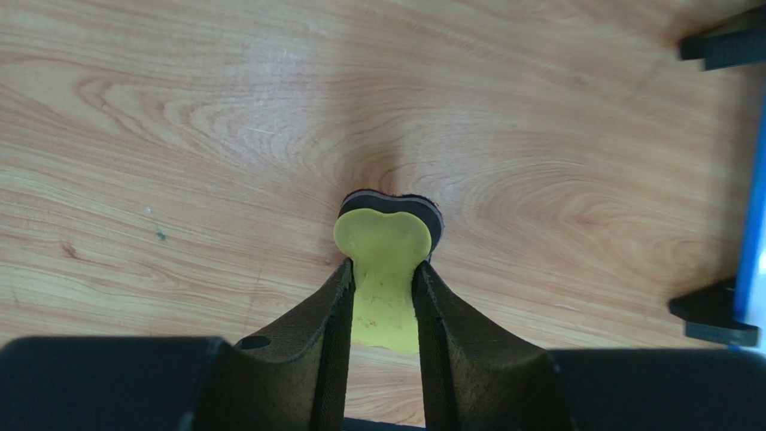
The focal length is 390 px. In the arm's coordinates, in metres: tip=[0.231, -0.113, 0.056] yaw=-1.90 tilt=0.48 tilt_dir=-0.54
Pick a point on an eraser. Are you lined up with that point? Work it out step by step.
Eraser: at (385, 260)
Spot straight below the gripper: (386, 269)
Error right in the picture ≈ -0.001 m
Error up in the picture ≈ 0.009 m
Picture right, in the arm's axes = (cos(yaw), sin(yaw)) = (cos(-1.90), sin(-1.90)) = (-0.323, -0.946)
Picture up, in the arm's axes = (-sin(yaw), cos(yaw)) = (0.946, -0.323)
Move = error right × picture right + error up × picture up = -0.001 × (-0.323, -0.946) + 0.009 × (0.946, -0.323) = (0.009, -0.002) m
New position = tip + move = (0.231, -0.113) + (0.009, -0.002) = (0.240, -0.115) m
Length of the move = √(0.009² + (-0.002)²) = 0.009 m
Lined up (within 0.02 m)? 0.009 < 0.02, so yes
